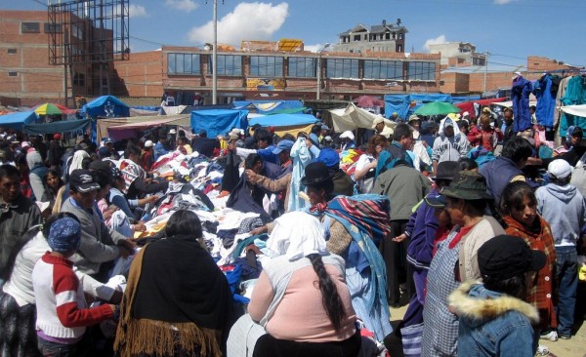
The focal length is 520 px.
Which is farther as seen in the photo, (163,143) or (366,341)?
(163,143)

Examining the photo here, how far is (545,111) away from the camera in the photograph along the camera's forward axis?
27.0 ft

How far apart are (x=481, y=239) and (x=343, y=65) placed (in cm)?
5535

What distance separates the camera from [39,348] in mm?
3156

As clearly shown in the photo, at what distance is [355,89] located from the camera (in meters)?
57.2

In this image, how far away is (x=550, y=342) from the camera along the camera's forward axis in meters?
4.70

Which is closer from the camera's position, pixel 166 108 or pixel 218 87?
pixel 166 108

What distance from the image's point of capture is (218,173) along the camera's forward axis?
942cm

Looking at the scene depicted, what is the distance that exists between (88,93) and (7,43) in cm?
844

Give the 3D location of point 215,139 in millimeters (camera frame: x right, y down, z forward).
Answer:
(-1962, -975, 13102)

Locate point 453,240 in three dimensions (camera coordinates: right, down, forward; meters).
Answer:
(0.88, 0.34, 2.84)

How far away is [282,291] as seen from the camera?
257cm

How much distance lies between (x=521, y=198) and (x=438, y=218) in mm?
560

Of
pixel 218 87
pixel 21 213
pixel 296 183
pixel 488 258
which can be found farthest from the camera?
pixel 218 87

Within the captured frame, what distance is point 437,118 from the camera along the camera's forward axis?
19.2 metres

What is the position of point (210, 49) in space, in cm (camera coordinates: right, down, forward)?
(-847, -1328, 5319)

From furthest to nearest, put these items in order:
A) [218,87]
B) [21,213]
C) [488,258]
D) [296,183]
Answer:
1. [218,87]
2. [296,183]
3. [21,213]
4. [488,258]

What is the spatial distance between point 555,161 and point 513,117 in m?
4.83

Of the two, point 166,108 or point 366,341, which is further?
point 166,108

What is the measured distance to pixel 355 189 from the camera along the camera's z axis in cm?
648

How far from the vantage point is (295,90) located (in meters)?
55.3

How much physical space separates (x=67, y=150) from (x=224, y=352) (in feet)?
34.1

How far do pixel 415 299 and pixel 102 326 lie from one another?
219cm
